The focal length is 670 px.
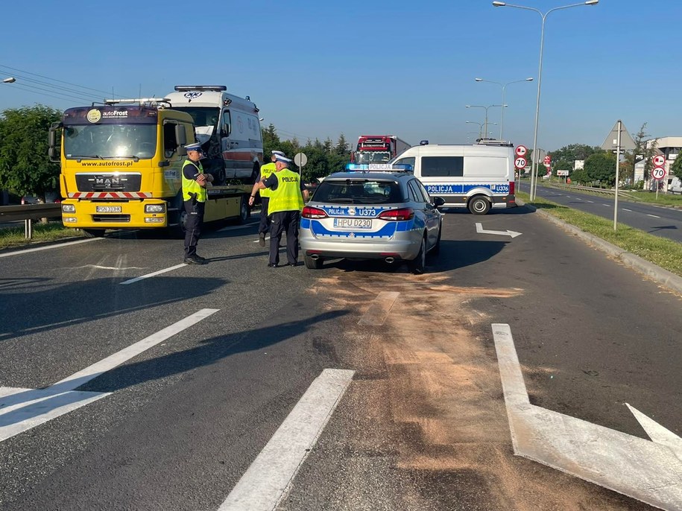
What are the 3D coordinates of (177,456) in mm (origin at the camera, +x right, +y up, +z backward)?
(-910, -1119, -3715)

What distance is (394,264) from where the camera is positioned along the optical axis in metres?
11.6

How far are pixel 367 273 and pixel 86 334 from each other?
200 inches

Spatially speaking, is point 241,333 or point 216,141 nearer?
point 241,333

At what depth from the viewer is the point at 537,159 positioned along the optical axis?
3725 cm

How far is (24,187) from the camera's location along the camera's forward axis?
1970 centimetres

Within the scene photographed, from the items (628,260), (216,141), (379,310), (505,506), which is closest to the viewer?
(505,506)

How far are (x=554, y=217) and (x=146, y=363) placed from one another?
20.1 m

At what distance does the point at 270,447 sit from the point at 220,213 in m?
13.3

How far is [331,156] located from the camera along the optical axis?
66062mm

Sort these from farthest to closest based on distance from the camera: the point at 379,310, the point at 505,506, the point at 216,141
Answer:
the point at 216,141
the point at 379,310
the point at 505,506

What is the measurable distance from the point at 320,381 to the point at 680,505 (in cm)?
260

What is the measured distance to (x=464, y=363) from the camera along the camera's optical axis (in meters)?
5.60

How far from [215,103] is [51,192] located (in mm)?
6735

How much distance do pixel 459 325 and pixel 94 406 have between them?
3843 millimetres

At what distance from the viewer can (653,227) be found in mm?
22703

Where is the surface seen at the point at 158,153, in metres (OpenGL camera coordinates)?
(-3.72, 2.09, -13.63)

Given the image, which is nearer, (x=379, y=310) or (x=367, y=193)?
(x=379, y=310)

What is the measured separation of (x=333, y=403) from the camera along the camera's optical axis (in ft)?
15.1

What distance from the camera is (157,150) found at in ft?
44.8

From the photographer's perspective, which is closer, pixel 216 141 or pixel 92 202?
pixel 92 202

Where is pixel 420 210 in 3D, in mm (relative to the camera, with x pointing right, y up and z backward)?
(1277, 722, -10711)

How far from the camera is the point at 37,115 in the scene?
1942cm
